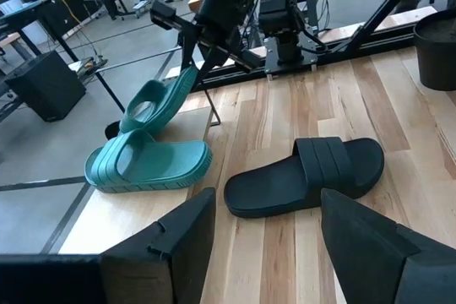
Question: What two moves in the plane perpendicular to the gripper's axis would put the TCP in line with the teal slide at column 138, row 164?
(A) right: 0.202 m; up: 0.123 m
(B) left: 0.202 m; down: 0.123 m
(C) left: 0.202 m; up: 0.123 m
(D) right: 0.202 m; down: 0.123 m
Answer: B

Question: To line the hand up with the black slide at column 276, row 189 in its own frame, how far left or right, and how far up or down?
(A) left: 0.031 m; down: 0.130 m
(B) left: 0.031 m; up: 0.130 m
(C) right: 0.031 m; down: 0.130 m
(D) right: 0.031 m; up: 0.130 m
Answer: C

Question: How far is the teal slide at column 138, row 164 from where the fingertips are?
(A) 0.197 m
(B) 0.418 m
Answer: B

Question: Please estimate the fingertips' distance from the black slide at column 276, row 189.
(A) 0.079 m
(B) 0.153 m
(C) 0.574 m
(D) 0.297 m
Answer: D

